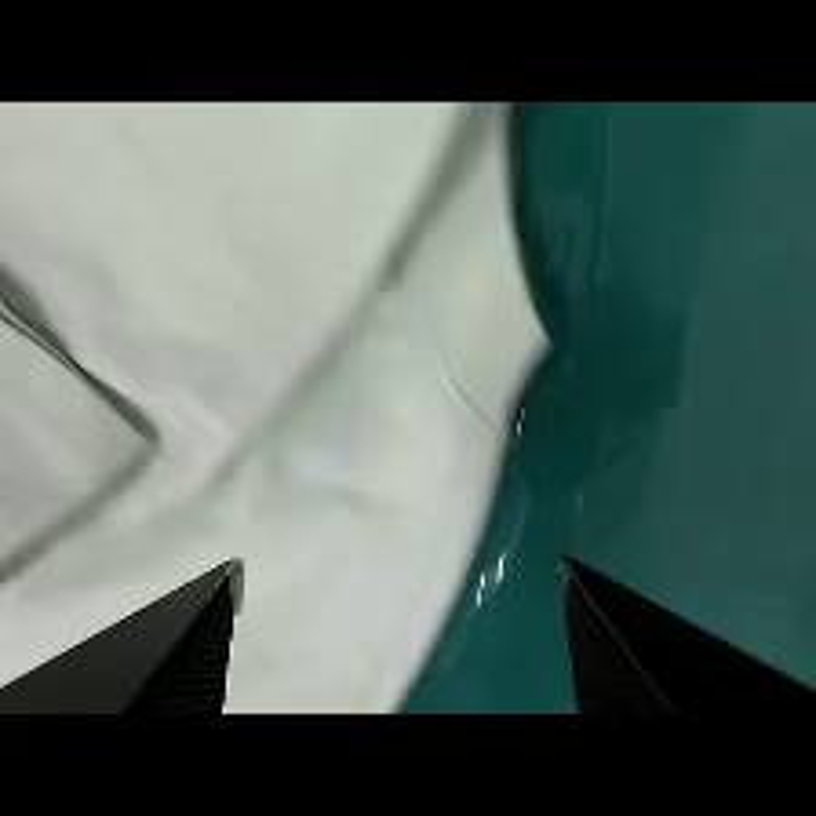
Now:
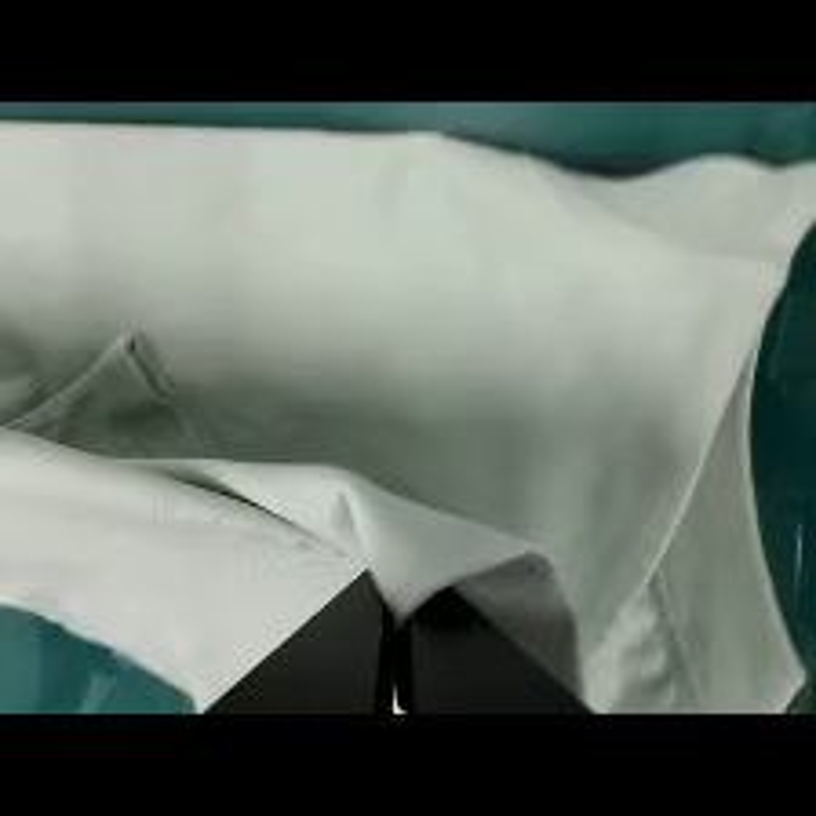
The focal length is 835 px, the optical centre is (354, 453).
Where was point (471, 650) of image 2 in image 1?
on the gripper
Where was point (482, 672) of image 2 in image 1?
on the gripper
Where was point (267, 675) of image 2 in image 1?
on the gripper
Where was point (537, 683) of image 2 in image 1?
on the gripper
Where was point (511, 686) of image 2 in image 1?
on the gripper
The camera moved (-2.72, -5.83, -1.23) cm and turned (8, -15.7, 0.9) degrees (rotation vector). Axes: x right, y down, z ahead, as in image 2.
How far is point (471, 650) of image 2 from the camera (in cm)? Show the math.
In image 1: it moves with the camera, so can't triangulate
Depth ≈ 12.2 cm
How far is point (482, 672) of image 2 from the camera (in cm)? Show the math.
In image 1: it moves with the camera, so can't triangulate
Depth ≈ 11.6 cm
